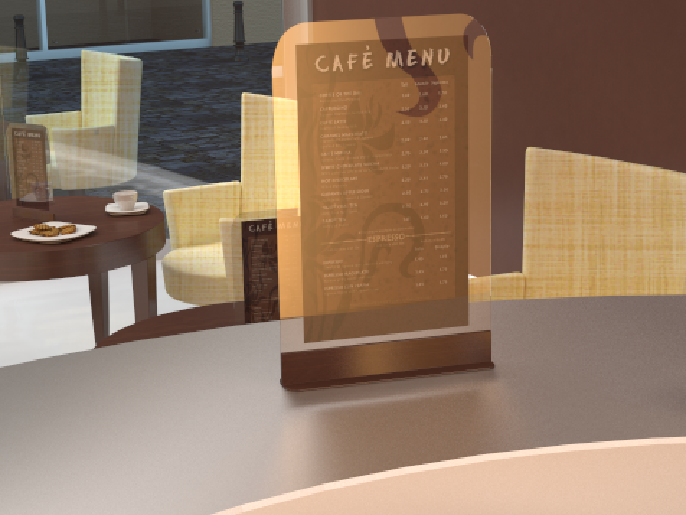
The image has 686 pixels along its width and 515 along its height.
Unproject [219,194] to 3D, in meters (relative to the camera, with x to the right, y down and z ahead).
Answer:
(-0.48, -0.25, 4.92)

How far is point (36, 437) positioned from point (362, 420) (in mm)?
345

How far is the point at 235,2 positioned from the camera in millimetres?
6472

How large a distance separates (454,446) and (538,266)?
229 cm

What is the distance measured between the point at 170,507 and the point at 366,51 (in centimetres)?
55

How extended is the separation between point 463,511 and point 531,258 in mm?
2311

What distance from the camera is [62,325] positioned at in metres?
5.45

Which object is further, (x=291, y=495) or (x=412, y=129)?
(x=412, y=129)

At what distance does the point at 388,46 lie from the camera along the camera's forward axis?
1425 millimetres

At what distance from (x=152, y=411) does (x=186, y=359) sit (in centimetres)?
18

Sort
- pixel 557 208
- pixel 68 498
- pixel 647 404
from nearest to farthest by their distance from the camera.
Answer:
pixel 68 498 → pixel 647 404 → pixel 557 208

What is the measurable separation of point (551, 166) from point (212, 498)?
97.2 inches

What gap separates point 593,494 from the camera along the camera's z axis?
1.32 m

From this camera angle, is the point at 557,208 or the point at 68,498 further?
the point at 557,208

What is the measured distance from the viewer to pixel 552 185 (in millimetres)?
3522

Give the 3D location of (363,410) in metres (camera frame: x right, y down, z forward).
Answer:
(0.02, 0.17, 1.40)

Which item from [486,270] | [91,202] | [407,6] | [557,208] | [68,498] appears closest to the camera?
[68,498]

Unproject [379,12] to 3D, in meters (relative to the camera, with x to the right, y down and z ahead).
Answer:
(0.18, -1.17, 6.09)

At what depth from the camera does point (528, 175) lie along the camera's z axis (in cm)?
354

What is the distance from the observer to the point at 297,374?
4.86 feet

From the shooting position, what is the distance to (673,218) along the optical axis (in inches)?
130

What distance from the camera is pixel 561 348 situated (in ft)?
5.26

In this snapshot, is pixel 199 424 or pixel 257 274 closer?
pixel 199 424
